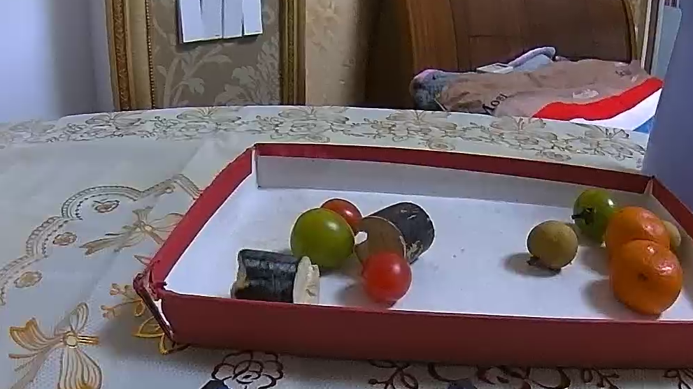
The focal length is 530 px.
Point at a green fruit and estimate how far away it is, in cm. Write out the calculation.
Position in the image: (322, 232)
Opposite edges: (293, 224), (353, 252)
Span in the image = √((353 - 293)² + (252 - 224)²) = 66 px
Actual span ≈ 3.6 cm
Depth = focal length · actual span / span in the image = 530 · 3.6 / 66 = 28.9 cm
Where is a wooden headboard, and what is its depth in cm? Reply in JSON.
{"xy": [491, 11], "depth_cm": 135.0}
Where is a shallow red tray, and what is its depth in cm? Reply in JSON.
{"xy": [456, 337], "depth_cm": 21.9}
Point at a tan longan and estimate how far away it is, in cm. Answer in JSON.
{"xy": [552, 241], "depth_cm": 29.1}
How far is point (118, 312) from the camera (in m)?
0.255
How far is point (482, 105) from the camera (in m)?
1.039
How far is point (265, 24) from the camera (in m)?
0.965
